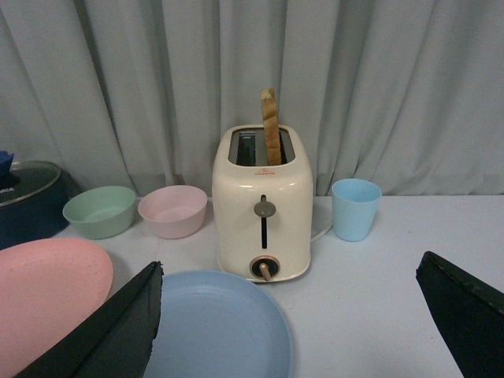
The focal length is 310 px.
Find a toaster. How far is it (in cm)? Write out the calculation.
Pixel: (263, 201)
Opposite edges: (213, 203), (312, 203)
Apparent size = 312 - 213 = 99 px
Real size ≈ 12.0 cm
Depth = focal length × real size / apparent size = 310 × 12.0 / 99 = 37.6 cm
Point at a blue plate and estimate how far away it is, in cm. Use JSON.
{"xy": [223, 327], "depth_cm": 36.9}
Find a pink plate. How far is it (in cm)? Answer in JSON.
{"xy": [55, 279], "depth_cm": 43.2}
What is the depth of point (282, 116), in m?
0.509
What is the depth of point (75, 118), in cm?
51.2
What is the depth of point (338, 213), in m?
0.489
